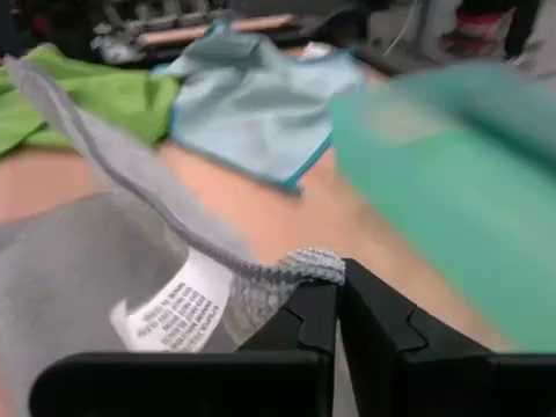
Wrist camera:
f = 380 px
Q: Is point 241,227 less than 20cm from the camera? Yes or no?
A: no
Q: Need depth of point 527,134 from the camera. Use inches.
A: approximately 13.2in
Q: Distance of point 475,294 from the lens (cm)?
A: approximately 23.0cm
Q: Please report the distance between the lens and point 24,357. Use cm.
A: approximately 21.5cm
